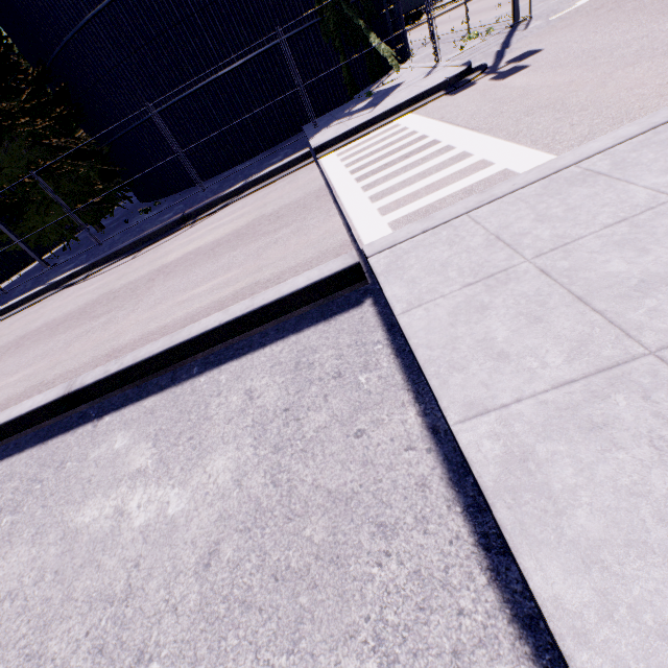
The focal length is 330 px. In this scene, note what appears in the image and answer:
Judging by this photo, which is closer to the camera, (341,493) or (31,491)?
(341,493)

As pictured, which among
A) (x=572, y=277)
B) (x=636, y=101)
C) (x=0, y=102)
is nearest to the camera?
(x=572, y=277)

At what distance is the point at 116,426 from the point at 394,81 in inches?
584

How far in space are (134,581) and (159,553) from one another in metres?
0.24

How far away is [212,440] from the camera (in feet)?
11.8

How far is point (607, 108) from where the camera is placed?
16.4ft

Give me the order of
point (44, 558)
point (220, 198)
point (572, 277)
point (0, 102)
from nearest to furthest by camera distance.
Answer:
point (572, 277)
point (44, 558)
point (220, 198)
point (0, 102)

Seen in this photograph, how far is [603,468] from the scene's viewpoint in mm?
1683

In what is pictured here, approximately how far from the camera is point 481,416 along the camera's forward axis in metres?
2.12

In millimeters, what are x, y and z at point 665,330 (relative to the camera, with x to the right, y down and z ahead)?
(2031, -22, 2047)

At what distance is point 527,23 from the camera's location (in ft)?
37.4

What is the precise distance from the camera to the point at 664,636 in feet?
4.09

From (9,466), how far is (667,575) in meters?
7.15

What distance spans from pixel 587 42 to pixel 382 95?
6098mm

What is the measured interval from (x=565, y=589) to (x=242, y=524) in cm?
222

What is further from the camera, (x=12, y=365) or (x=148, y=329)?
(x=12, y=365)

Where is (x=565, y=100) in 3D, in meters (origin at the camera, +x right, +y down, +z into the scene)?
(4.02, -4.05, 5.80)

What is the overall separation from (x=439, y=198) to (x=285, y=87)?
1190 cm

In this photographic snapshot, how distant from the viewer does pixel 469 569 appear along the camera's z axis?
1.95 m

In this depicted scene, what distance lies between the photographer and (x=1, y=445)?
17.1 ft

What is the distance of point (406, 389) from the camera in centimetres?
307

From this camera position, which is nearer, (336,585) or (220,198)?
(336,585)

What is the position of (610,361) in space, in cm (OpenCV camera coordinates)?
(169, 17, 205)
